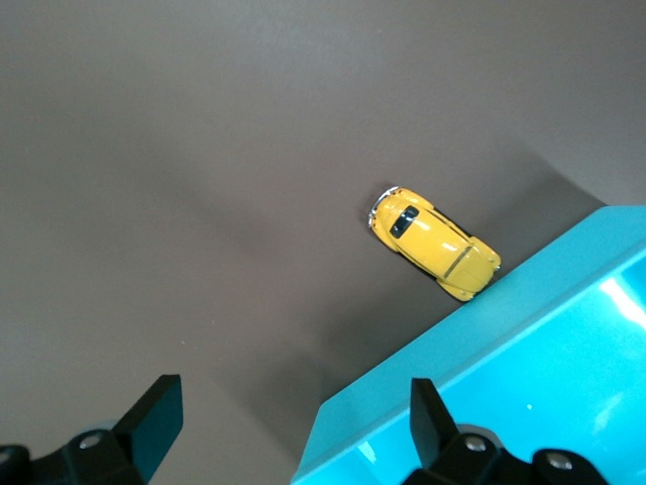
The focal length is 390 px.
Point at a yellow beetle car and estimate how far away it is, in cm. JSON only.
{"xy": [407, 222], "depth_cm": 29.4}
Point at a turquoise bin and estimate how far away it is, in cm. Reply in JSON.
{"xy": [537, 363], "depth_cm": 33.3}
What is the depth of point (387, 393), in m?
0.28
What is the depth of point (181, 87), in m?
0.31
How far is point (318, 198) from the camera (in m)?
0.32
